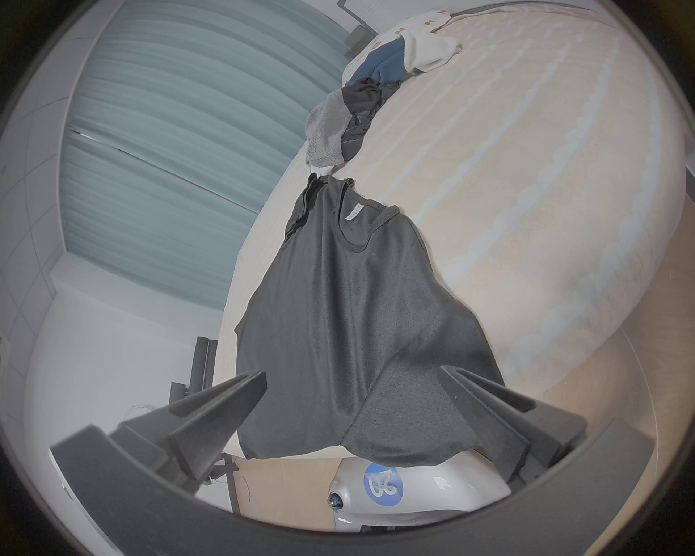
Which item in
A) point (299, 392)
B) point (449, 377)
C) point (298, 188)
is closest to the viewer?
point (449, 377)

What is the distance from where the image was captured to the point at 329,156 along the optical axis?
0.352m

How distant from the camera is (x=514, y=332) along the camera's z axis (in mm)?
92

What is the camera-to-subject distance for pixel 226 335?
783 mm

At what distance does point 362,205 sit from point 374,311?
164mm

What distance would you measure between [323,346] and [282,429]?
0.163 m

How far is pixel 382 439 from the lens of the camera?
0.126 m

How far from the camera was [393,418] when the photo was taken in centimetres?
12.6

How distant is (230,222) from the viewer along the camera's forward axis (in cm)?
160.8

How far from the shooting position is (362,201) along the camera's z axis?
27.1 centimetres

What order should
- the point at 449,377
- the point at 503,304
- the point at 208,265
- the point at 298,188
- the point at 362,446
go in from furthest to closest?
the point at 208,265
the point at 298,188
the point at 362,446
the point at 503,304
the point at 449,377

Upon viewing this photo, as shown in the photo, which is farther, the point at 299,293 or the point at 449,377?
the point at 299,293

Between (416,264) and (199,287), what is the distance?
2.763 metres

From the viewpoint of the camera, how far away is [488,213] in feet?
0.415

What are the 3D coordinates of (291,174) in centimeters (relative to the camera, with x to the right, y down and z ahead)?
(-28.9, -54.4, 88.9)

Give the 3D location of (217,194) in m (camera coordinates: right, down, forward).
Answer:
(-1.156, -0.748, 1.392)

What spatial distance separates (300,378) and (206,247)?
2123 mm

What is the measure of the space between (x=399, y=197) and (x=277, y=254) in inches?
14.43

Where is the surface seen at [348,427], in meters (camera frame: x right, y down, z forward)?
(0.002, 0.146, 0.156)

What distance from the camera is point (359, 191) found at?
0.292 meters

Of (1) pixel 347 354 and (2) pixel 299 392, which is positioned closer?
(1) pixel 347 354

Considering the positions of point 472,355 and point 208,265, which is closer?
point 472,355

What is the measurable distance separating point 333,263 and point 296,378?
0.569ft
